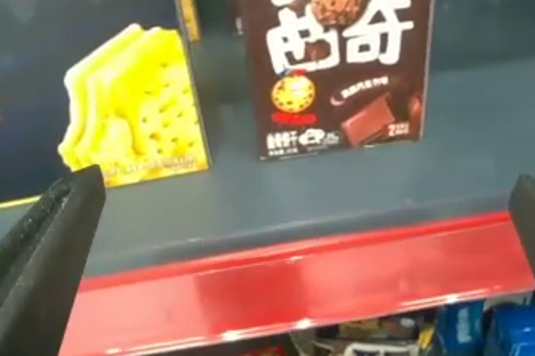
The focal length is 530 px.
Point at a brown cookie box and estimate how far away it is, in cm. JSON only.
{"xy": [337, 29], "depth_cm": 25.2}
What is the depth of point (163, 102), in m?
0.27
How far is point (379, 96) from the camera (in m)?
0.28
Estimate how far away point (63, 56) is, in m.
0.24
